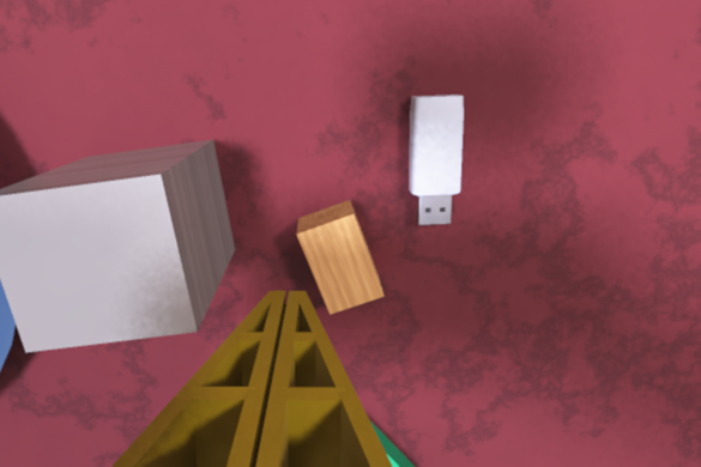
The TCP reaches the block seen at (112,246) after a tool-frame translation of 44mm to the left, 22mm up and 7mm back.
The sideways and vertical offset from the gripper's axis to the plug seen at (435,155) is 49mm to the right and 36mm up.
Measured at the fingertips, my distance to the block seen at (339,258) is 35mm.
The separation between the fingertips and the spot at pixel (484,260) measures 89mm.
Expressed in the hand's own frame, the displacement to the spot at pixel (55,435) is 108mm to the left, 92mm down and 46mm forward.
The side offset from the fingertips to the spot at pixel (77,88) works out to 78mm to the left.
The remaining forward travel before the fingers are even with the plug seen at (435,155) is 40mm.
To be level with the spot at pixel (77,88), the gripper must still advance 48mm.
